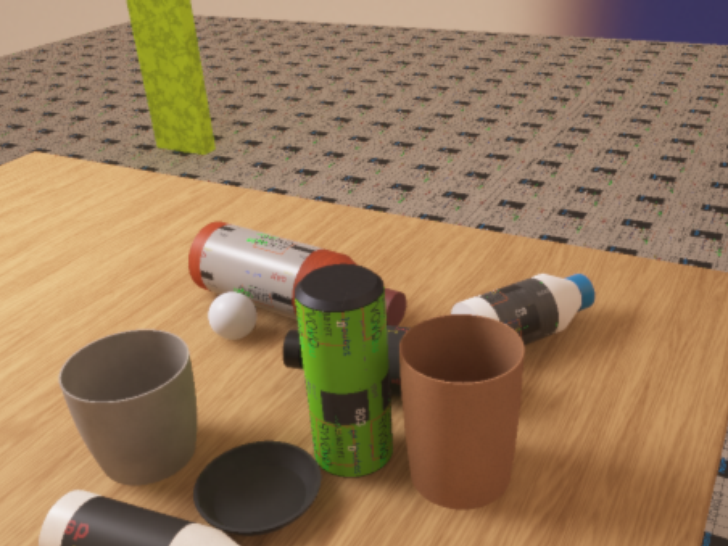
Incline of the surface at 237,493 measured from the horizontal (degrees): 0
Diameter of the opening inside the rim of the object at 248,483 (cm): 7
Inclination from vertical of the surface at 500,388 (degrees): 0
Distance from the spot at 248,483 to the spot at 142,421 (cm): 8
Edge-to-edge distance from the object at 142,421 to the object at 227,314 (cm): 9
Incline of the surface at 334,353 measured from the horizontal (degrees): 90
